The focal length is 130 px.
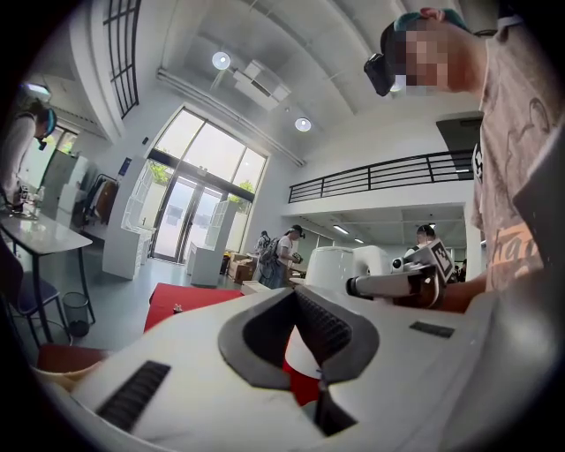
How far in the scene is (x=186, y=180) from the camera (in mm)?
2831

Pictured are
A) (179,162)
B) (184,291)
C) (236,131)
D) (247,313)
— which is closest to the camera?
(247,313)

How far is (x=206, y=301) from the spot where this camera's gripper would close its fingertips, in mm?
640

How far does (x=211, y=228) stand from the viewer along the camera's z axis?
278.0cm

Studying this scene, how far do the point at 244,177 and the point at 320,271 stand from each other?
4073 millimetres

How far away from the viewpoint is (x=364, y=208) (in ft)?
8.48

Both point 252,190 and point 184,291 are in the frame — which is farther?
point 252,190

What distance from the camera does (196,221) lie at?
301.3 centimetres

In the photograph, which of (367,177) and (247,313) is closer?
(247,313)

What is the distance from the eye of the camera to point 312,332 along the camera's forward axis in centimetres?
7.7

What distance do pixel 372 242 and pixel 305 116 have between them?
5289 millimetres

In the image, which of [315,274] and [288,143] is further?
[288,143]

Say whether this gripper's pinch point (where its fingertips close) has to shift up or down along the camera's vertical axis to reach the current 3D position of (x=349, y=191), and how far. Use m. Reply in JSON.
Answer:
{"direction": "up", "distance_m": 0.846}

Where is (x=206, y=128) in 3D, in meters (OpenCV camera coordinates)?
(-2.301, -2.704, 2.960)

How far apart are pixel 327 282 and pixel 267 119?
485.5 cm

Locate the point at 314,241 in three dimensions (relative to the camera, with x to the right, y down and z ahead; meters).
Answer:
(1.146, 0.750, 5.448)

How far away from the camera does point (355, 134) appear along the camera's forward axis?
10.402 ft

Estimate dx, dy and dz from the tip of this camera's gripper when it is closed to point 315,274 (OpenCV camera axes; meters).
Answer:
(0.043, 0.039, 0.116)

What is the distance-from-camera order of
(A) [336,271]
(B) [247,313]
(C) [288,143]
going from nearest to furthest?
1. (B) [247,313]
2. (A) [336,271]
3. (C) [288,143]

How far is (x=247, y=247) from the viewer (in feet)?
11.91

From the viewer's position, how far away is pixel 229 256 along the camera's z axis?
10.578ft

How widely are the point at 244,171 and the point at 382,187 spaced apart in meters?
3.65

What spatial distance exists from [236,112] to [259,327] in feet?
14.33

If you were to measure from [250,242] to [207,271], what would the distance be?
161.7 cm

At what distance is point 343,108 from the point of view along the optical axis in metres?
2.91

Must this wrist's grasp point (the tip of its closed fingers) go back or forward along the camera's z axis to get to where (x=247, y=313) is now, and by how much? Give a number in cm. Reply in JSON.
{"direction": "back", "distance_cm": 4.6}

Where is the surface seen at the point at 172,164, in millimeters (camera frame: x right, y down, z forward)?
(-2802, -1442, 2505)
